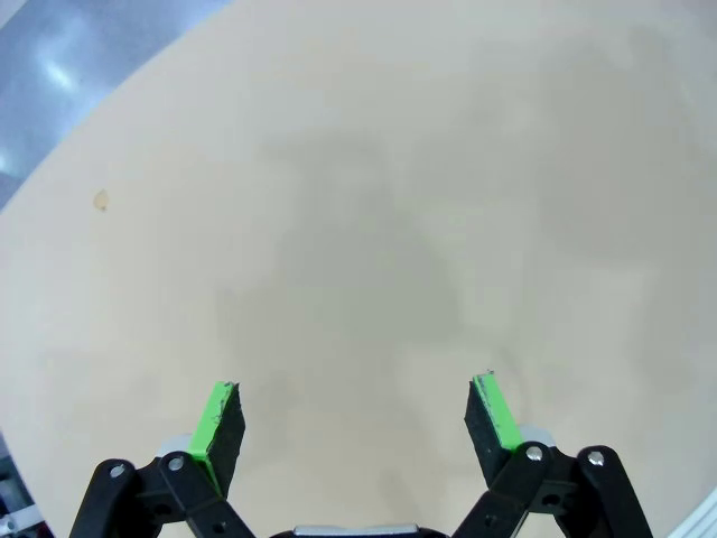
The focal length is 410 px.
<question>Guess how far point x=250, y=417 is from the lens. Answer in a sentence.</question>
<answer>Point x=250, y=417 sits about 256 mm away.</answer>
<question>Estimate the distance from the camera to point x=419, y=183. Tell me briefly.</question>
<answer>Roughly 264 mm from the viewpoint.</answer>
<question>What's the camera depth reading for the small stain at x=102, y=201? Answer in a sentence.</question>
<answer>The small stain at x=102, y=201 sits about 289 mm away.</answer>
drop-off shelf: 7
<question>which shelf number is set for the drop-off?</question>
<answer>the drop-off is set to shelf 7.</answer>
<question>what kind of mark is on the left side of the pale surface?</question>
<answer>a small tan spot</answer>
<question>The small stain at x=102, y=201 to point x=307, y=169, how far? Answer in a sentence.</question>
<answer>I get 179 mm.</answer>
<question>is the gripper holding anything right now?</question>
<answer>no, the gripper is open and empty.</answer>
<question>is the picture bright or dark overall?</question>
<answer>bright</answer>
